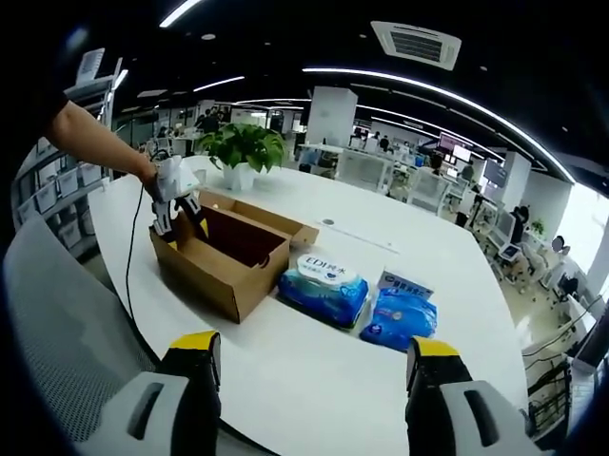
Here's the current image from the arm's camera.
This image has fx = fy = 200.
Seen from the camera, which is farther off, pixel [147, 228] or pixel [203, 142]?
Pixel [203, 142] is further.
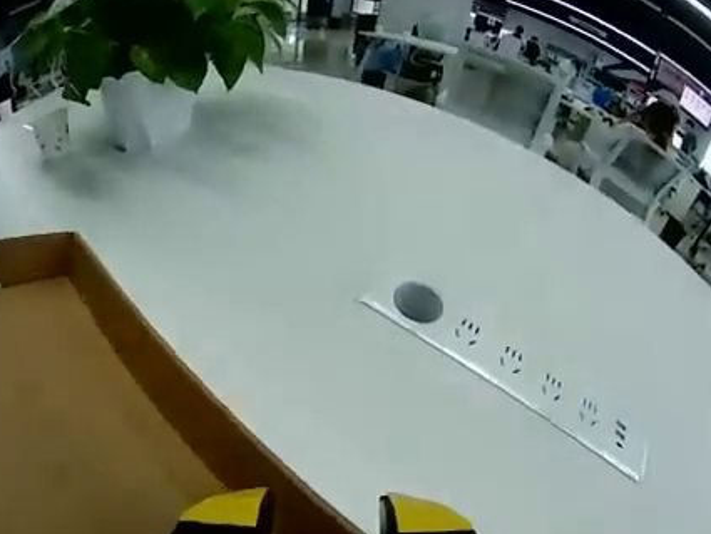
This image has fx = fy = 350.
Seen from the camera, which is farther off, pixel [251, 164] or pixel [477, 136]?
Pixel [477, 136] is further.
